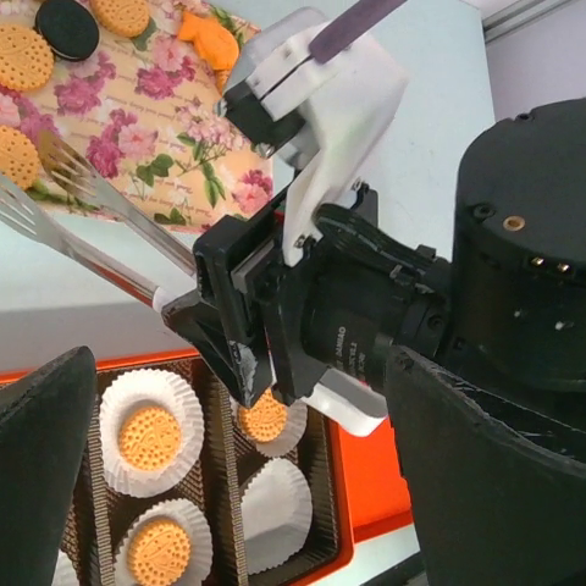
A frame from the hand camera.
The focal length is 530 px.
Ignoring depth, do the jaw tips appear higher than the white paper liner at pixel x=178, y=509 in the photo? yes
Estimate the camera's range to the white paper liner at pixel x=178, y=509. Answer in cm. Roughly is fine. 41
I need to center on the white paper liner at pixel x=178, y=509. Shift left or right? left
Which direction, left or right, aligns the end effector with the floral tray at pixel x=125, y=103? left
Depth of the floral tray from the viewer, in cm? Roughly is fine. 43
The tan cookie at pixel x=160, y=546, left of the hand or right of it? left
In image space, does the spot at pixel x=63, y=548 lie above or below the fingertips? below
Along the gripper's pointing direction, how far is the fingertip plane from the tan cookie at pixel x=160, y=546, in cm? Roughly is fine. 2
